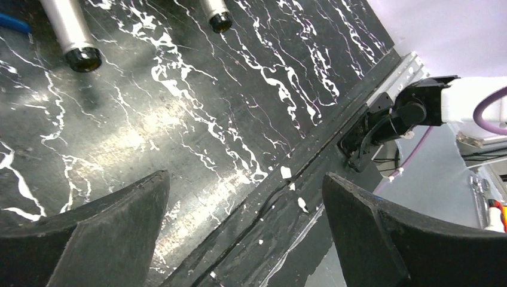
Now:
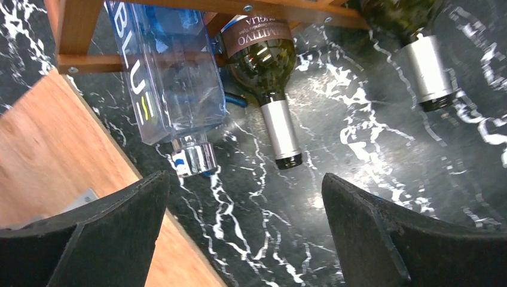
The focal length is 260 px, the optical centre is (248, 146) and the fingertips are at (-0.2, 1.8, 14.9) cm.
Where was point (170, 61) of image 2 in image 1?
out of view
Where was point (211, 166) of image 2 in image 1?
out of view
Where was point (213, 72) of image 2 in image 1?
out of view
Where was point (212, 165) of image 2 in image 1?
out of view
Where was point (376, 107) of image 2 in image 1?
[182, 50]
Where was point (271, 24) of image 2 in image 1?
out of view
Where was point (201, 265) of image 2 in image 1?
out of view
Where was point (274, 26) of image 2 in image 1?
out of view
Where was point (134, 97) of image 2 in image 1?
out of view
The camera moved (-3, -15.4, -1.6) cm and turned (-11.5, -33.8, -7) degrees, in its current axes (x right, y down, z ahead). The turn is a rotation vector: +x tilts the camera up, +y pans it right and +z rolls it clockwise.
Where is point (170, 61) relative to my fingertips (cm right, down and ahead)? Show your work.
In image 1: out of view, so can't triangulate
Depth ≈ 19.2 cm
Right of the camera = (x - centre x) · depth / focal length = (170 - 248) · 19.2 / 260 = -5.8 cm
Down from the camera = (y - centre y) · depth / focal length = (61 - 146) · 19.2 / 260 = -6.3 cm
From the fingertips = (right, down, depth) - fingertips = (-5.8, -6.3, 19.2) - (-0.2, 1.8, 14.9) = (-5.6, -8.1, 4.3) cm
Would the fingertips close on that exact spot? no
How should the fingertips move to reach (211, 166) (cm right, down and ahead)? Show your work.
In image 1: out of view, so can't triangulate
Depth ≈ 21.1 cm
Right of the camera = (x - centre x) · depth / focal length = (211 - 248) · 21.1 / 260 = -3.0 cm
Down from the camera = (y - centre y) · depth / focal length = (166 - 146) · 21.1 / 260 = 1.6 cm
From the fingertips = (right, down, depth) - fingertips = (-3.0, 1.6, 21.1) - (-0.2, 1.8, 14.9) = (-2.8, -0.2, 6.2) cm
Would the fingertips close on that exact spot? no
